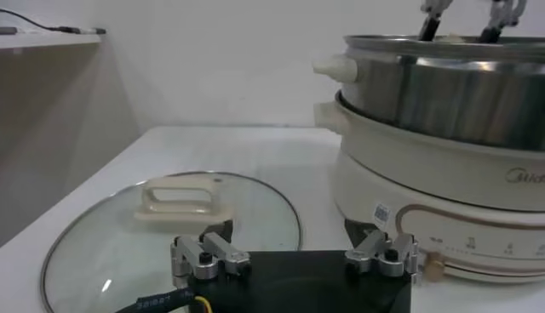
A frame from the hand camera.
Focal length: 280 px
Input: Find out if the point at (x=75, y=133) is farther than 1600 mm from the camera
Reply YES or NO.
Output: NO
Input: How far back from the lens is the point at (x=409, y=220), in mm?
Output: 275 mm
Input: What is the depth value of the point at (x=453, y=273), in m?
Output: 0.270 m
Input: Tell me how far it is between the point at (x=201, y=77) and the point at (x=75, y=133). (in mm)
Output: 378 mm
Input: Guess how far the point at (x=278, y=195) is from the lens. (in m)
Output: 0.417 m
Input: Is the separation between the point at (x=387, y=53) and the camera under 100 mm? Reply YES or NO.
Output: NO
